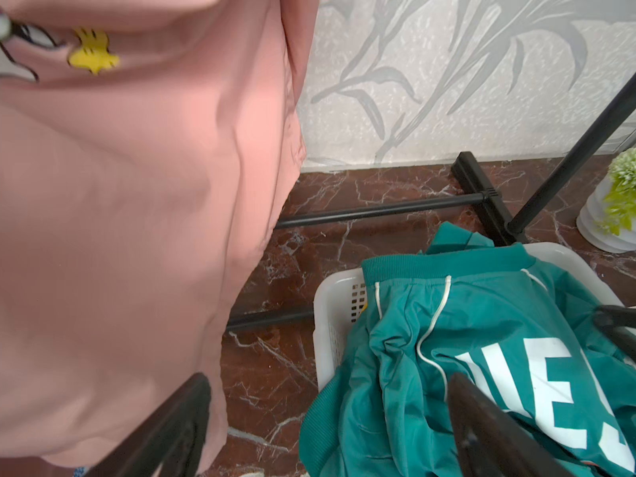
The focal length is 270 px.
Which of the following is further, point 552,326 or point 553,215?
point 553,215

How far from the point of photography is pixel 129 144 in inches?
7.45

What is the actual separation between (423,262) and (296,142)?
0.24 m

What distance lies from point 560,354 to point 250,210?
12.23 inches

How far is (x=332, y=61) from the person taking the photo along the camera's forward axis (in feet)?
1.48

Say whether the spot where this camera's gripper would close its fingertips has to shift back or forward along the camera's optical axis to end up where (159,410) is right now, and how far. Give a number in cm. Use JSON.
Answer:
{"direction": "back", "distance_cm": 1.8}

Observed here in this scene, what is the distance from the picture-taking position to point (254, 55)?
0.27 m

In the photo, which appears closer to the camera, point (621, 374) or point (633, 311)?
point (633, 311)

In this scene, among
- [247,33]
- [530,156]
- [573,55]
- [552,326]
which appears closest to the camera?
[552,326]

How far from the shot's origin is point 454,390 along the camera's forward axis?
8.8cm

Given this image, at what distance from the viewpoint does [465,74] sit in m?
0.48

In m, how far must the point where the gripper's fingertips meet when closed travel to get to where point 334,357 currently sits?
0.19

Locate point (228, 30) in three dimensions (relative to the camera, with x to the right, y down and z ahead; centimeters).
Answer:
(-7.9, -17.3, 24.2)

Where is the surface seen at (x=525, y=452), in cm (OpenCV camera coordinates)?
(4.8, 4.6, 5.9)

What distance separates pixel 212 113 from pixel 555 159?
2.376ft

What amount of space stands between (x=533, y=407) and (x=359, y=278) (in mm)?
182

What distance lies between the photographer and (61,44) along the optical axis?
0.14 metres

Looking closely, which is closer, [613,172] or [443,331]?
[443,331]

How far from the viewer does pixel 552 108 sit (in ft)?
1.76

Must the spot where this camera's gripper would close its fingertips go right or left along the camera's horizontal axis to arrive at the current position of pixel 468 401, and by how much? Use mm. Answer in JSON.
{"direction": "right", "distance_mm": 41}

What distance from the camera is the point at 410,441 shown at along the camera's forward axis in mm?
210

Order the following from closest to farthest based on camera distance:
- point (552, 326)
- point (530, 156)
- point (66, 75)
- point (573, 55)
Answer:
1. point (66, 75)
2. point (552, 326)
3. point (573, 55)
4. point (530, 156)

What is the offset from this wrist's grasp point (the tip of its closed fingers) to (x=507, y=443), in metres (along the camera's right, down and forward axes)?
(0.041, -0.004, -0.033)

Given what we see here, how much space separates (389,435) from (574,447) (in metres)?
0.14

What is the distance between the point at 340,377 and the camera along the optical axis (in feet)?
0.84

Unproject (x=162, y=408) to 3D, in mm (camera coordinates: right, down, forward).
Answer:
(-44, 45, 79)

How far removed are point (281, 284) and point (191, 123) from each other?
0.26 metres
